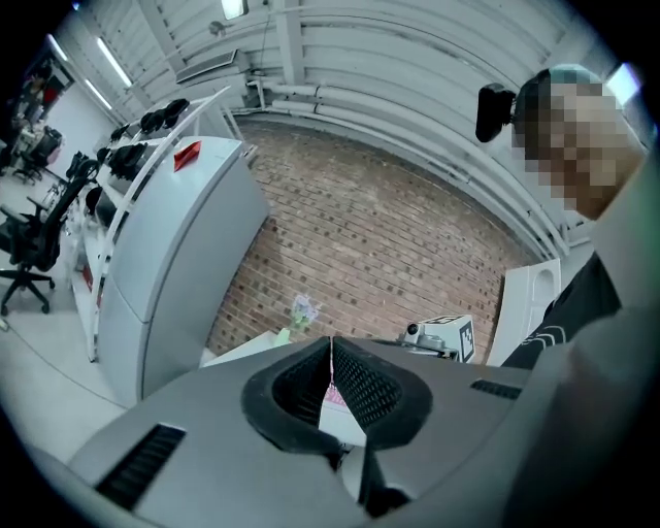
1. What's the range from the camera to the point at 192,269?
60.6cm
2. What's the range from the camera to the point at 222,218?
67.7cm
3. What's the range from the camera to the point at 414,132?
103.9cm
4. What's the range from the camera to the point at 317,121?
139.8cm
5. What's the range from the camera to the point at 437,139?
98.0cm
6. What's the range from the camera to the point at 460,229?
119.4cm
